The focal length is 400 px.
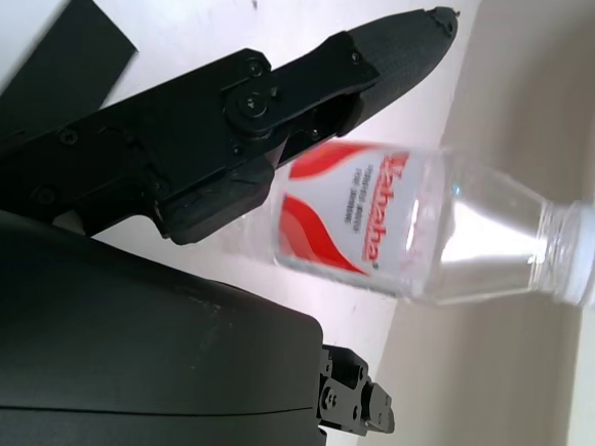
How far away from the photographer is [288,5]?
24.0 cm

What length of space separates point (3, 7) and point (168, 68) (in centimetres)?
6.5

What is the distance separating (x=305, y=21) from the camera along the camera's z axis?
259 mm

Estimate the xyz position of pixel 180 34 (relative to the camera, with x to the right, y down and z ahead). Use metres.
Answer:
(-0.051, -0.082, 0.173)

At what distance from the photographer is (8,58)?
117 mm

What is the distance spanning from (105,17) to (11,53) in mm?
37

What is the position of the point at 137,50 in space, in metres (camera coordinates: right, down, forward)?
(-0.063, -0.068, 0.156)

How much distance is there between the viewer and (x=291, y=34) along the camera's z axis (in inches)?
9.79

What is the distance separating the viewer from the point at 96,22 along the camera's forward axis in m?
0.139

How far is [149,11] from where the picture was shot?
0.514 ft

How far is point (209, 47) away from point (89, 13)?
0.062 m

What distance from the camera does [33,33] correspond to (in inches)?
4.80

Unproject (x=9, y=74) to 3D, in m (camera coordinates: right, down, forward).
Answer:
(-0.086, -0.045, 0.119)

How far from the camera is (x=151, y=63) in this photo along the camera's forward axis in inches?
6.41

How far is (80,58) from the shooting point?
137 mm

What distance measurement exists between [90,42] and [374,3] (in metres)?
0.289
